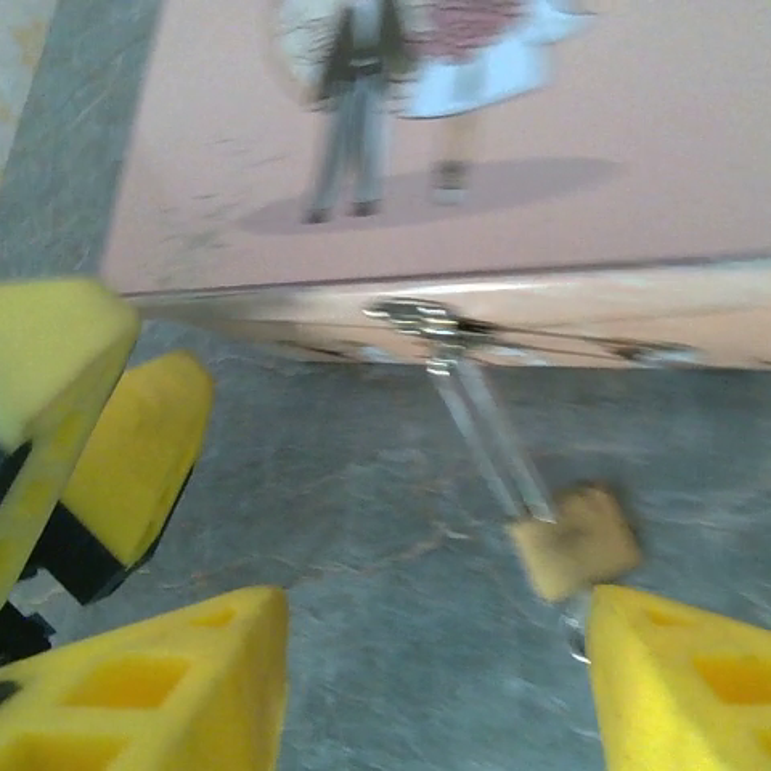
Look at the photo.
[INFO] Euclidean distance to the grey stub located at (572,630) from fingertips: 10.9 centimetres
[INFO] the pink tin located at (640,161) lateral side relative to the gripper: right
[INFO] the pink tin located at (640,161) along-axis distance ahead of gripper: 5.1 centimetres
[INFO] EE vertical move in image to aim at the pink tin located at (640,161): up
